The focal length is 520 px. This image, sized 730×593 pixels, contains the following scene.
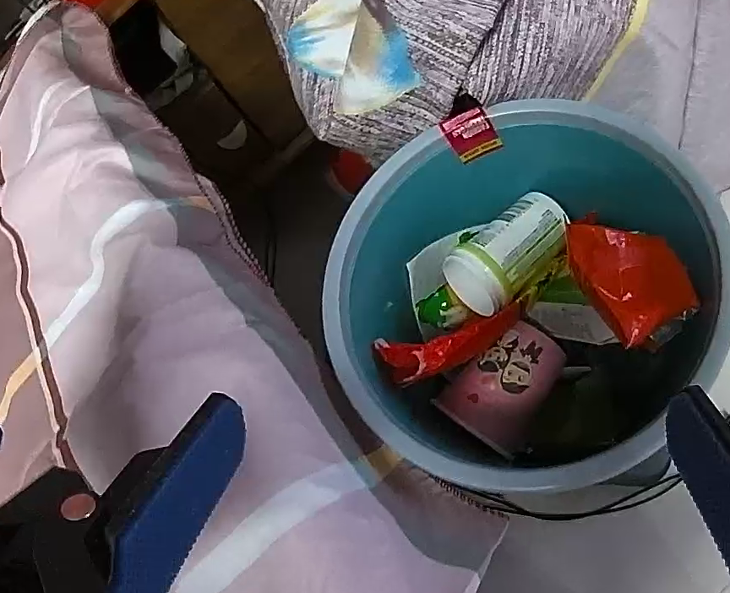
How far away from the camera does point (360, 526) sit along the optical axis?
0.21 meters

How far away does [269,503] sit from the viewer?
0.20 m

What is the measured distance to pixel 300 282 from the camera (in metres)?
0.83

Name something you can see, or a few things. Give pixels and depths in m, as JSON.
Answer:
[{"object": "blue-green trash bin", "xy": [709, 223], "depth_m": 0.230}, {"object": "pink cup", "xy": [502, 383], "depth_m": 0.334}]

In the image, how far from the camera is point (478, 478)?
0.768 feet

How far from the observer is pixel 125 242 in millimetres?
280

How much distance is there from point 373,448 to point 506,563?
44.9cm

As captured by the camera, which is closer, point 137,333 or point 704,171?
point 137,333

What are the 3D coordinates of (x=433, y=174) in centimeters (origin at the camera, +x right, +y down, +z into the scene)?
(4.5, -8.2, 33.9)

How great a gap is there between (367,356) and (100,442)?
0.539 ft

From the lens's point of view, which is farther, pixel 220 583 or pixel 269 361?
pixel 269 361

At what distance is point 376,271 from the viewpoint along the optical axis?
0.35 meters

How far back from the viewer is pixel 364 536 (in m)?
0.20

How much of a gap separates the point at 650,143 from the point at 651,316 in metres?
0.11

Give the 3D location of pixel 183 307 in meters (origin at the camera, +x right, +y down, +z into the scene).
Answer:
(-0.094, 0.007, 0.258)

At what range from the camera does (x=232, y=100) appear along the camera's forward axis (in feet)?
2.14

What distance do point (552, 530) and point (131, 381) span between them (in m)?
0.56

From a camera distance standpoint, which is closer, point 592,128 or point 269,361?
point 269,361
